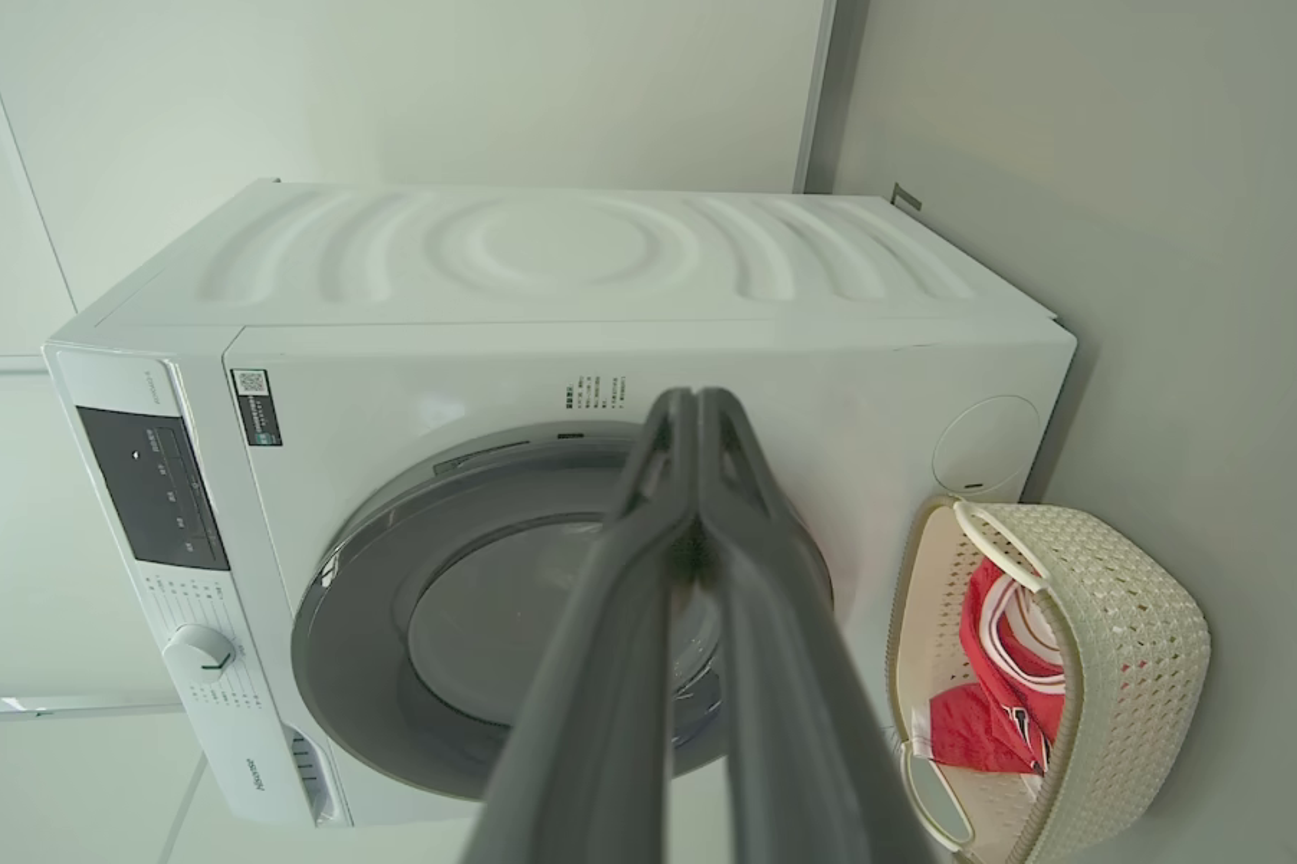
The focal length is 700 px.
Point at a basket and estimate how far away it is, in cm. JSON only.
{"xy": [1122, 610], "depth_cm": 47.0}
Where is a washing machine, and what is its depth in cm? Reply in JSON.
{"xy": [361, 380], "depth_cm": 52.0}
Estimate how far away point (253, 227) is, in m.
0.717
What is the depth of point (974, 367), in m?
0.564
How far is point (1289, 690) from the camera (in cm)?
41.5
